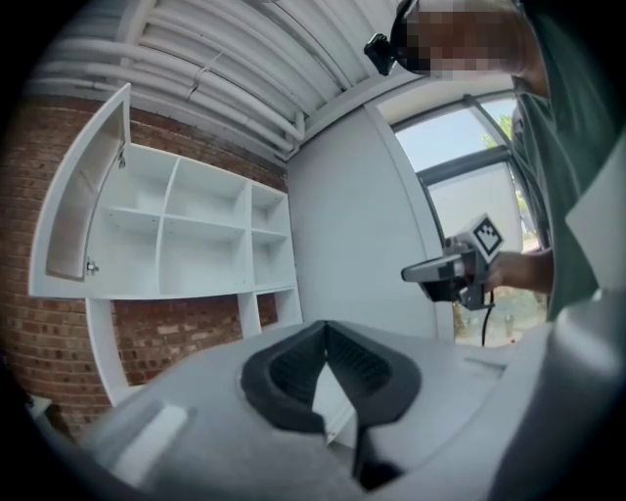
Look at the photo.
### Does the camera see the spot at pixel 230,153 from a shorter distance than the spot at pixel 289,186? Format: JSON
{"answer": true}

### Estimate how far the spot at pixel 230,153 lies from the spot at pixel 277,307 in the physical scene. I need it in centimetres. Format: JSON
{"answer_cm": 133.0}

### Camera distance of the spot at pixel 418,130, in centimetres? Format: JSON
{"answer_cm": 101.7}

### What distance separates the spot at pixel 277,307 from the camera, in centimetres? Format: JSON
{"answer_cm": 97.7}

